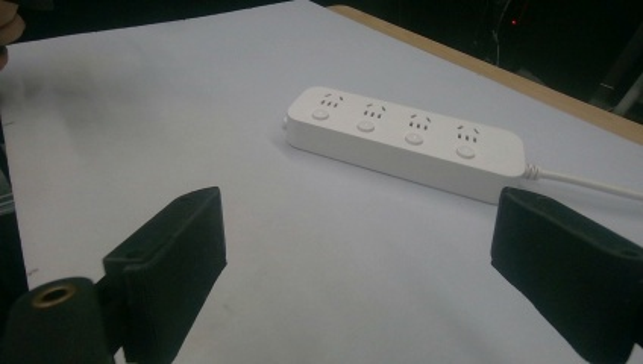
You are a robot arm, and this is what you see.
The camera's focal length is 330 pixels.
Can you work out the 3D position of the power strip relative to the camera? Please use x right, y down, z forward and give the numbers in inches. [4.3, -0.8, 10.2]
Where is the round button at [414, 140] located with respect to the camera? Answer as x, y, z in inches, with axes x right, y down, z forward. [3.0, -1.3, 10.6]
